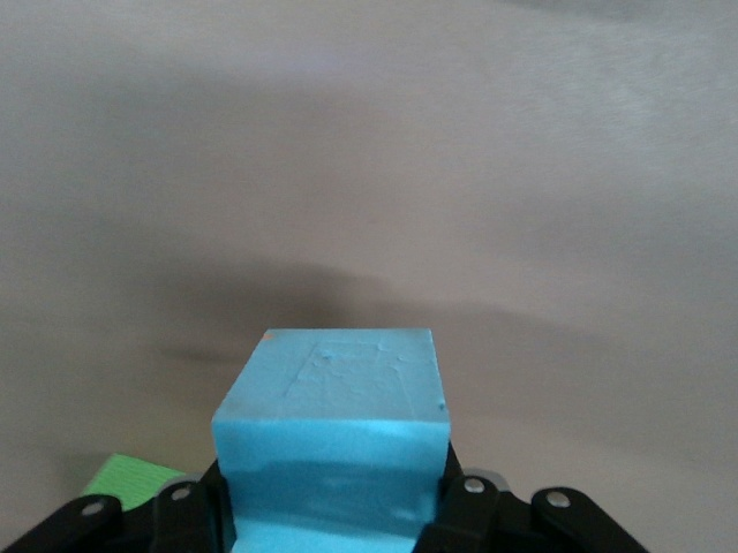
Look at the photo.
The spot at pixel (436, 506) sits 0.115 m from the camera.
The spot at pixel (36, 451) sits 0.289 m from the camera.
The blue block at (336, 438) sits 0.109 m from the camera.
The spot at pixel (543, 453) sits 0.272 m from the camera.
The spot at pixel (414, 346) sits 0.146 m from the camera.
